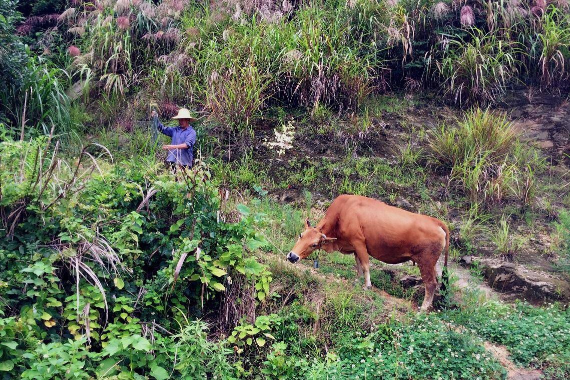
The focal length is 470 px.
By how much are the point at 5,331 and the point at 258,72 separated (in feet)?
22.3

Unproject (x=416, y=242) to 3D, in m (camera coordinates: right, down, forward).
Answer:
(1.56, 0.63, 5.53)

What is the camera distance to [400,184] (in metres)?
8.20

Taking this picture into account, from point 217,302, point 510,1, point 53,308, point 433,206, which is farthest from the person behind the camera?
point 510,1

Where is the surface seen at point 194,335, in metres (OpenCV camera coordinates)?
(-0.83, 1.34, 4.27)

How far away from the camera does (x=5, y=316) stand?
3965 millimetres

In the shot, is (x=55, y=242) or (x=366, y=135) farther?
(x=366, y=135)

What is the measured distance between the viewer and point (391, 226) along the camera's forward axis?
18.5 ft

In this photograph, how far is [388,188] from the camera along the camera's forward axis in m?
8.17

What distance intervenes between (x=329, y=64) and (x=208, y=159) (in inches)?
121

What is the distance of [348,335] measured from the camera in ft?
16.4

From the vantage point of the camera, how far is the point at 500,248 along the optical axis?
271 inches

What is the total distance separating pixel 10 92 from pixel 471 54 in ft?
27.5

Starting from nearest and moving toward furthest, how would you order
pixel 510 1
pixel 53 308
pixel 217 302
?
pixel 53 308, pixel 217 302, pixel 510 1

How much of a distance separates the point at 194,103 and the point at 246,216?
16.1ft

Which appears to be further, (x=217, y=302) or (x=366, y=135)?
(x=366, y=135)

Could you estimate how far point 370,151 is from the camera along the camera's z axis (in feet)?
29.0

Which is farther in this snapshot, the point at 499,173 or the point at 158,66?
the point at 158,66

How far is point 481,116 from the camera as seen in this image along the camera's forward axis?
8562 mm

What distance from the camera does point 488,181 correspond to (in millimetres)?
7746

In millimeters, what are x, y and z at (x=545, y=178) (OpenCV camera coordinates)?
(4593, -198, 8219)

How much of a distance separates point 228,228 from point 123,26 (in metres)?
7.29

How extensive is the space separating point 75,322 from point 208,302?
4.45 ft
